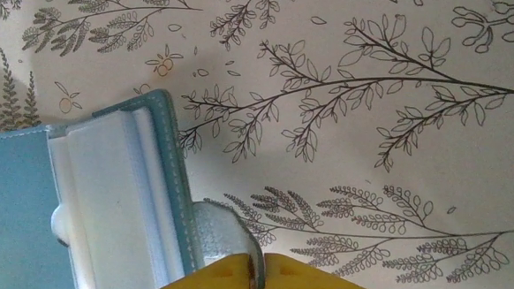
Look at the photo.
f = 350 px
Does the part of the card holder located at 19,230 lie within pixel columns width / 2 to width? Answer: no
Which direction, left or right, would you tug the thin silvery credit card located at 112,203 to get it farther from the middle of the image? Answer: left
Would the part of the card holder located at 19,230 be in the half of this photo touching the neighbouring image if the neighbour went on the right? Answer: no
